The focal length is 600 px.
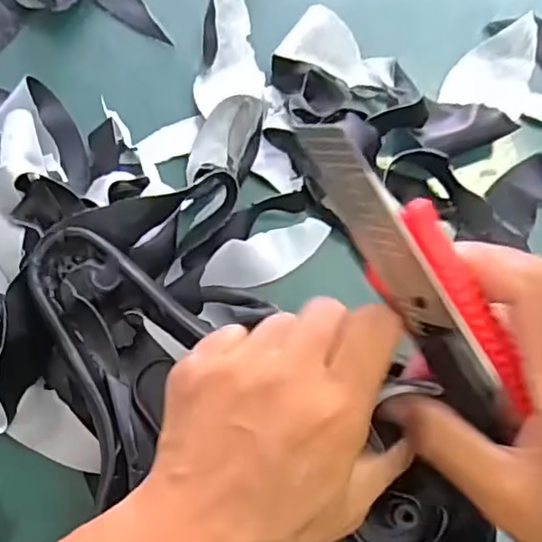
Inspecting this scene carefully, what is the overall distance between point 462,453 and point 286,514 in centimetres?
6.3

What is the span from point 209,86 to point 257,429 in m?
0.24

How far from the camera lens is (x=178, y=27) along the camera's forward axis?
39.1cm

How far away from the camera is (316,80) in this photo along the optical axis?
374 mm

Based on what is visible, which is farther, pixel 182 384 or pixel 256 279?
pixel 256 279

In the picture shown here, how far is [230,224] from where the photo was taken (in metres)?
0.34

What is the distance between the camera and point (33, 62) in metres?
0.38

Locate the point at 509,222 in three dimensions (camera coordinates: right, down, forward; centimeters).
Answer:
(12.4, -2.1, 37.8)

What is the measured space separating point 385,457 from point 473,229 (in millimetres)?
178

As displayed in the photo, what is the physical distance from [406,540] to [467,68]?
0.27 meters

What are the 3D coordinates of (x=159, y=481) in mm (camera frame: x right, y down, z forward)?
(-40, 77, 208)

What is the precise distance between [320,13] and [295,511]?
0.29 metres

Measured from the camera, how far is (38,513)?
0.945 ft

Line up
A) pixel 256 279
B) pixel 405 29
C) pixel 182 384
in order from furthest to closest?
1. pixel 405 29
2. pixel 256 279
3. pixel 182 384

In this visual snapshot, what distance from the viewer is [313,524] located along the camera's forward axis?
0.665ft

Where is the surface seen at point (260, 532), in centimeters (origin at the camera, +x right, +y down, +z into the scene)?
(-0.3, 8.6, 19.0)

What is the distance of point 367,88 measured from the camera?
39.1 centimetres

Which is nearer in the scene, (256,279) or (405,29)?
(256,279)

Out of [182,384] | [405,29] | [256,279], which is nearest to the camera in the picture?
[182,384]

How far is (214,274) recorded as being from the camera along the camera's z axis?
13.11 inches

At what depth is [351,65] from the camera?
38.8cm

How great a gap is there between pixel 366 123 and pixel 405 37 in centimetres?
7.4
